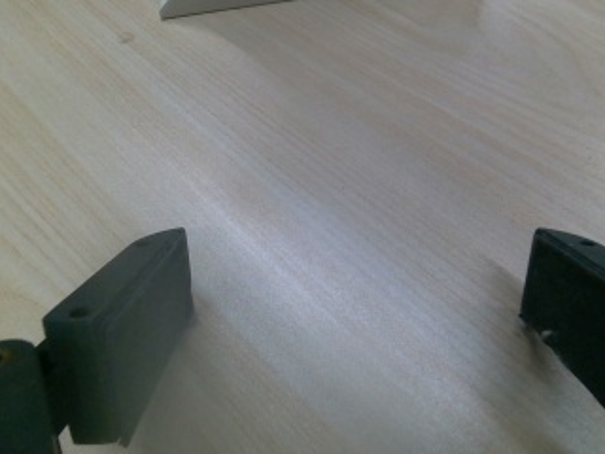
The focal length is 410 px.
Q1. How far back is the spot at pixel x=55, y=186 relative to the spot at pixel x=286, y=367, as seen by the camera in millimeters? No need to be exact. Spell it out.
A1. Twenty-eight millimetres

Q2. the spot at pixel x=430, y=23 or the spot at pixel x=176, y=345 nearer to camera
A2. The spot at pixel x=176, y=345

Q3. Which is at a greater distance from the camera, the spot at pixel x=335, y=146 or the spot at pixel x=248, y=25?
A3. The spot at pixel x=248, y=25

Q4. Depth of the spot at pixel x=6, y=182 from the viewer in millimeters? No need to be exact. Spell it out.
A4. One hundred twenty-six millimetres

Q5. Distance of the spot at pixel x=248, y=25 relative to the spot at pixel x=176, y=345 in millimeters? No need to be exact. Spell it out.
A5. One hundred twenty-one millimetres

